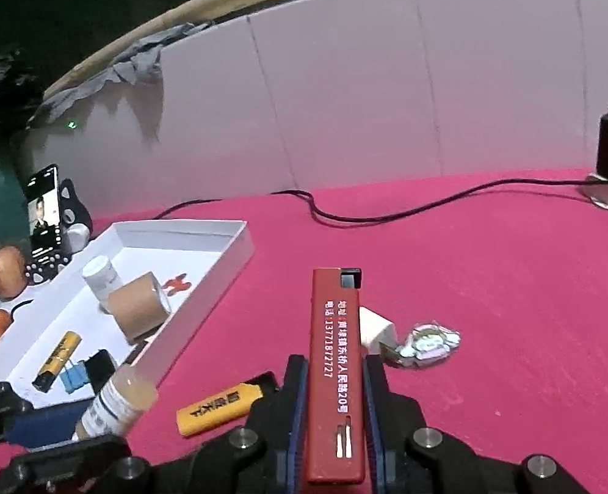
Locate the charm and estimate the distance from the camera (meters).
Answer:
(428, 343), 0.228 meters

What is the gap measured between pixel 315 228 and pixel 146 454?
0.942ft

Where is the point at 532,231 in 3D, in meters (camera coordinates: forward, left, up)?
(0.307, -0.214, 0.017)

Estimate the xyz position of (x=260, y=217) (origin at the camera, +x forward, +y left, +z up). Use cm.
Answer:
(47.5, 5.6, 3.7)

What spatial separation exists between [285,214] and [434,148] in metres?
0.201

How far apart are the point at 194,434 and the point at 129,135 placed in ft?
1.542

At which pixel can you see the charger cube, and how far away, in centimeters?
(375,329), 23.6 centimeters

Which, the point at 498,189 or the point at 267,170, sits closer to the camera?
the point at 498,189

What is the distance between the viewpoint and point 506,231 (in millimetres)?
318

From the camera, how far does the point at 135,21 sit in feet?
1.920

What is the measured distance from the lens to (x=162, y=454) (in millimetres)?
223

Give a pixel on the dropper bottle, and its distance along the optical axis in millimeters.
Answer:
[118,405], 125 millimeters

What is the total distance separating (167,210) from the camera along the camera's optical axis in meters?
0.573

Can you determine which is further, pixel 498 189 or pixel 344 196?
pixel 344 196

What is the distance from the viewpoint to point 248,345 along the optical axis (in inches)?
11.61

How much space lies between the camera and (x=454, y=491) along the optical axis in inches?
2.24

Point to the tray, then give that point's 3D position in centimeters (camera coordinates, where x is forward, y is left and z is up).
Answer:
[215,269], at (33.6, 8.1, -2.0)

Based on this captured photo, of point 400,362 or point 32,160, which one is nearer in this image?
point 400,362

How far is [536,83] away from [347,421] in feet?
1.398

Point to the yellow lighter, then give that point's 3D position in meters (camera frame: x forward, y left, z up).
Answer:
[224, 405], at (0.234, 0.055, -0.106)

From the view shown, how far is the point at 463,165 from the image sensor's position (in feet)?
1.398

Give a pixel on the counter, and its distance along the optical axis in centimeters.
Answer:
(582,374), 18.0 centimeters

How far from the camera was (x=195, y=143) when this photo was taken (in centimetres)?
50.9
